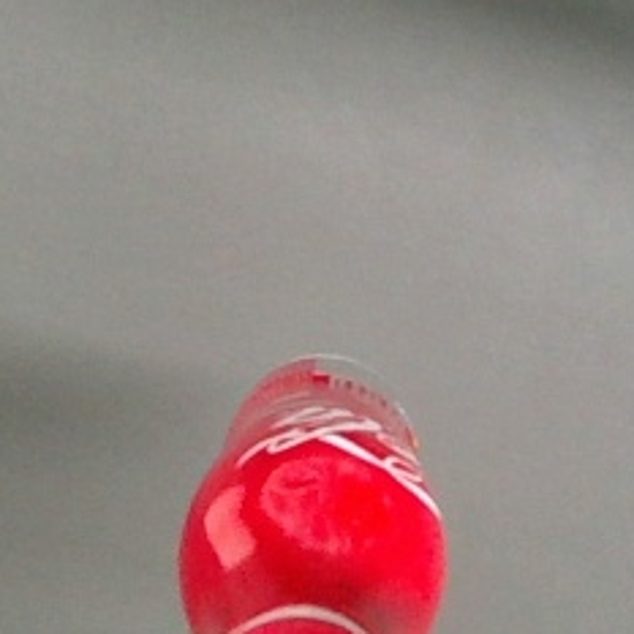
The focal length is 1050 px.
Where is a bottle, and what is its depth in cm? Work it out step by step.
Pixel: (317, 540)
Edges: (186, 613), (436, 613)
Apparent size = 436 − 186 = 250 px
Actual size ≈ 4.4 cm
Depth = focal length × actual size / apparent size = 1050 × 4.4 / 250 = 18.5 cm
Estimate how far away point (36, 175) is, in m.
0.598
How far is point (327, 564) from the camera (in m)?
0.171
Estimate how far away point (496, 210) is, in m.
0.625
